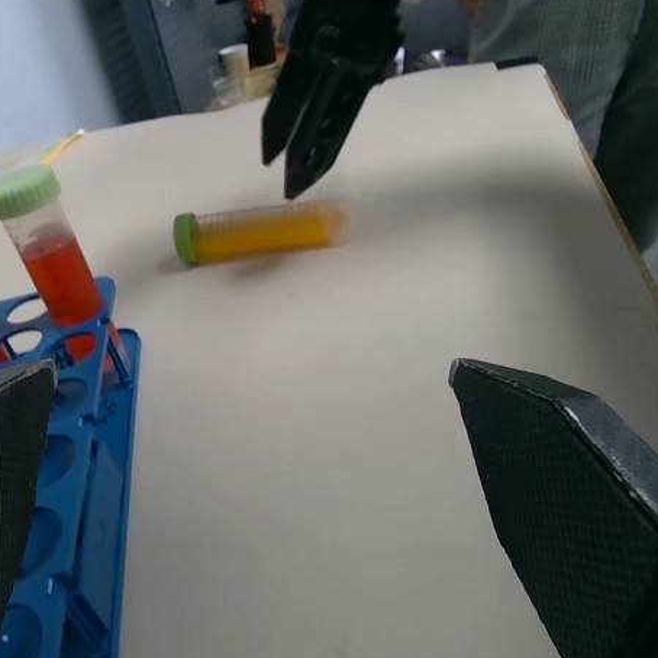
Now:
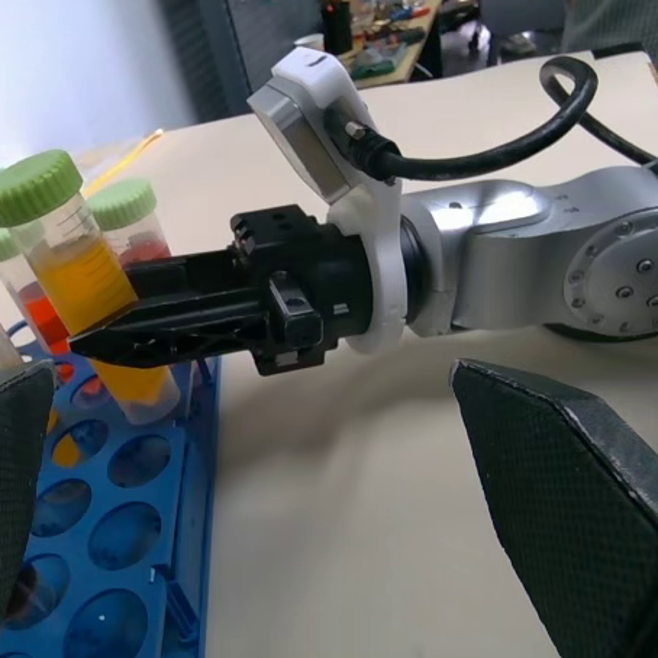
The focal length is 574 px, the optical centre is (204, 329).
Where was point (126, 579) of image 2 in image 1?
[23, 592]
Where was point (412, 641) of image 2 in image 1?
[333, 640]
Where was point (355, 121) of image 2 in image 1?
moved
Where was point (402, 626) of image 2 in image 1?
[323, 626]
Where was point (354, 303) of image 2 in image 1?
moved
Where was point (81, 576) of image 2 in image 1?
out of view
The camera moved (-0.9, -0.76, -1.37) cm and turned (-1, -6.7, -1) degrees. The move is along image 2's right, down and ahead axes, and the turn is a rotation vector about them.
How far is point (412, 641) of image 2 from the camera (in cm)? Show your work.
In image 1: (333, 640)
Lens distortion: small
Corrected for the turn = (333, 640) rotated by (1, 6.7, 1) degrees = (399, 640)
Shift in x = 399 − 412 = -13 px
Pixels from centre = 399 − 204 = 195 px
Depth = (focal length × move right − pixels from centre × move ahead) / shift = (574 × (-0.9) − 195 × (-1.37)) / (-13) = (-516.6 − (-267.15)) / (-13) = -249.45 / (-13) = 19.2 cm
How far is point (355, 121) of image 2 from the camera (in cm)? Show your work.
In image 1: it moved, so can't triangulate
Depth ≈ 17.6 cm
